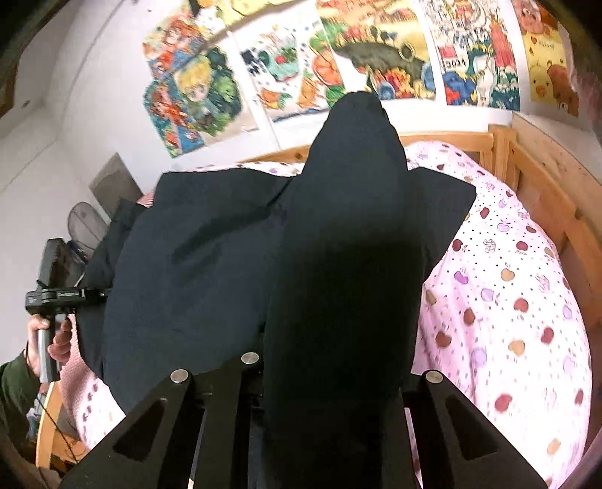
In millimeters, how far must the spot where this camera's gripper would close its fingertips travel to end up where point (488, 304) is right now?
192

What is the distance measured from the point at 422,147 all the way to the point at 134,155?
132.5 cm

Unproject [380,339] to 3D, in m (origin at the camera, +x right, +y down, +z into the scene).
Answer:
(0.026, 0.029, 0.073)

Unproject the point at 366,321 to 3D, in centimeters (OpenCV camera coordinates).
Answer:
(2.2, 2.3, 7.5)

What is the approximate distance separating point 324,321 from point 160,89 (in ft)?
3.44

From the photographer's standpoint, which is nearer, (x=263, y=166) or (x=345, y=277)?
(x=345, y=277)

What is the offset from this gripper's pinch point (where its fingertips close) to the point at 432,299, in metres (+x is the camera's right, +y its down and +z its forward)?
(0.134, 0.011, 0.083)

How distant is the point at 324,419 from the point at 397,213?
3.26 inches

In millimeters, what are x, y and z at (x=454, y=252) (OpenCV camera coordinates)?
(190, -2, 247)

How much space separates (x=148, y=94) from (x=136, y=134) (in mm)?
267

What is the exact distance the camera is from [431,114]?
0.49 metres

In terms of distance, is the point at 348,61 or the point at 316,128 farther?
the point at 316,128

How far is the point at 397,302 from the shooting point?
7.8 cm

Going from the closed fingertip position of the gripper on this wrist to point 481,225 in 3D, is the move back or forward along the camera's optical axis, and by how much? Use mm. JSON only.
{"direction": "forward", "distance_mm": 121}

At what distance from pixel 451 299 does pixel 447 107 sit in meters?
0.57

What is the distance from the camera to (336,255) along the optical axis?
3.31 inches

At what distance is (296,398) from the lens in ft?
0.22

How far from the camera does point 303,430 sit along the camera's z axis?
61 millimetres

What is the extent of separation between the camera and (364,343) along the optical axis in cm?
7.2

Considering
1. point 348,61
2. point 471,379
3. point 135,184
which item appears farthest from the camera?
point 135,184

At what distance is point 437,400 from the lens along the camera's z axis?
0.05m

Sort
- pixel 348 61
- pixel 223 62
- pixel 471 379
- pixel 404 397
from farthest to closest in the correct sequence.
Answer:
pixel 223 62 → pixel 348 61 → pixel 471 379 → pixel 404 397

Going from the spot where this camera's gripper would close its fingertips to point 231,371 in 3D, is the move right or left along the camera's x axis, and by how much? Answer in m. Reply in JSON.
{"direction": "left", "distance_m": 0.027}

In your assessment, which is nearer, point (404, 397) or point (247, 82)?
point (404, 397)

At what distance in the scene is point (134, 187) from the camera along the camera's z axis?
3.720ft

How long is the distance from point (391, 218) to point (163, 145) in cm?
112.9

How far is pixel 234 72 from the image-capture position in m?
0.55
